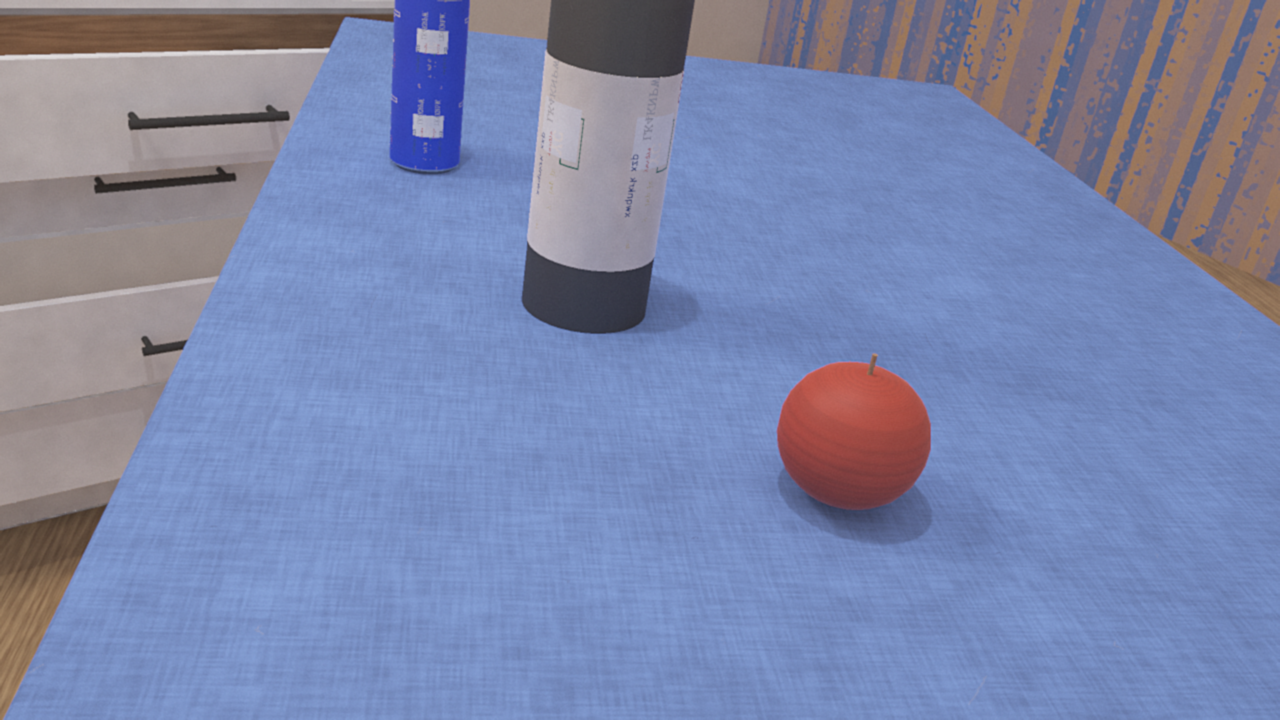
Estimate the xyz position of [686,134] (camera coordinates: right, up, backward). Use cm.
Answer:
(4.3, 20.8, -102.2)

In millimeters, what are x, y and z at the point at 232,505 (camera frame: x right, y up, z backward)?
(-169, -60, -460)

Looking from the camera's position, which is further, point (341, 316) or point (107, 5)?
point (107, 5)

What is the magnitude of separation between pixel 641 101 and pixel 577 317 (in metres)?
0.130

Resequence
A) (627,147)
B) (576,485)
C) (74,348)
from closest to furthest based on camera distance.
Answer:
(576,485) < (627,147) < (74,348)

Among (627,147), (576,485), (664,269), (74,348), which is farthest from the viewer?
(74,348)

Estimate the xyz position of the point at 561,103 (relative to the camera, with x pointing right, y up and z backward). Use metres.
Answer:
(-0.042, 0.136, -0.588)

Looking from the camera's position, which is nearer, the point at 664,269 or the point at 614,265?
the point at 614,265

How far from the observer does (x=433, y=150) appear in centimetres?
82.3

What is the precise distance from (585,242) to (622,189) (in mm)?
37

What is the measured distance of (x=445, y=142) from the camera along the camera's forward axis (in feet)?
2.706

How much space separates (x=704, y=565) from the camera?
1.536 ft

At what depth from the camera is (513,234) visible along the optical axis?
29.76 inches

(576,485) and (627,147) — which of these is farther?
(627,147)

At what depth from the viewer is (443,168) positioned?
83.4 centimetres

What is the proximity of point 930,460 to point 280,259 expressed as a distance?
39.7 cm

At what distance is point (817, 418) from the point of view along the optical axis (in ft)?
1.607

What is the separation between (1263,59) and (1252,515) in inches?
113.86

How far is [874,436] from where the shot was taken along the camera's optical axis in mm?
482

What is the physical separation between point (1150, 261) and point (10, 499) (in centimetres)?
123.8

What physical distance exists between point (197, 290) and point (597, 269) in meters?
0.833

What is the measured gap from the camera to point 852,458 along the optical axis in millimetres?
483

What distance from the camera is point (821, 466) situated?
490 mm
